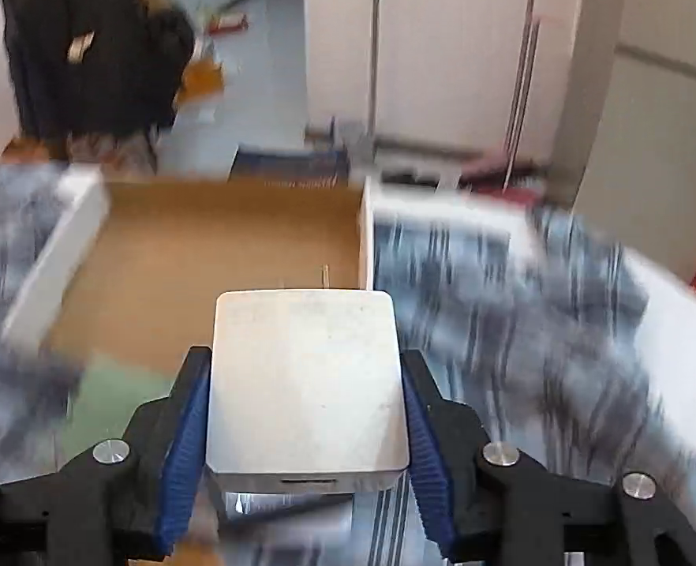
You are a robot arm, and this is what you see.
Calculate the distance from the surface at x=157, y=389 to the surface at x=143, y=39. -> ~53.7 in
Depth of the surface at x=376, y=434 from the viewer? -> ~4.1 in
What's the as-the-crow-flies distance from the surface at x=190, y=136 to the surface at x=279, y=454? -> ~79.9 in
Looking at this photo, what's the depth of the surface at x=157, y=389? -> ~9.1 in
How far is the surface at x=279, y=454 from me, looking through this camera? -> ~4.0 in
Which is the more distant of the surface at x=190, y=136 and the surface at x=673, y=210? -> The surface at x=190, y=136
How far does the camera sit from the surface at x=677, y=183? -> ~43.4 in
